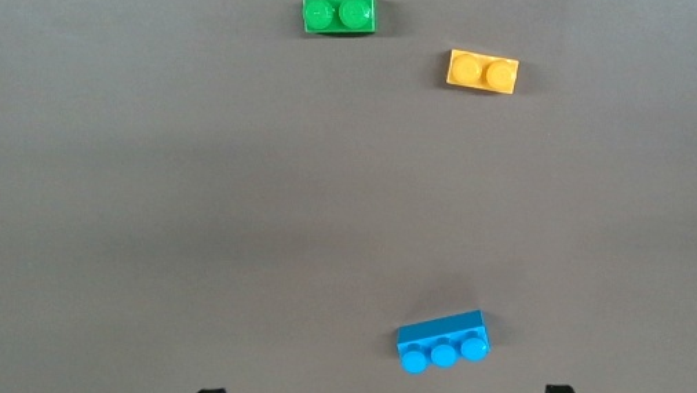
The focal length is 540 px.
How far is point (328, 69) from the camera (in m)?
0.52
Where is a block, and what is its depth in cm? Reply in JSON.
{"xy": [438, 341], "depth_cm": 55.6}
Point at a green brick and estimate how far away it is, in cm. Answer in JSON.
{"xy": [346, 13], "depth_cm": 46.0}
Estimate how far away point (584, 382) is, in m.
0.61
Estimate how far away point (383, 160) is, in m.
0.55
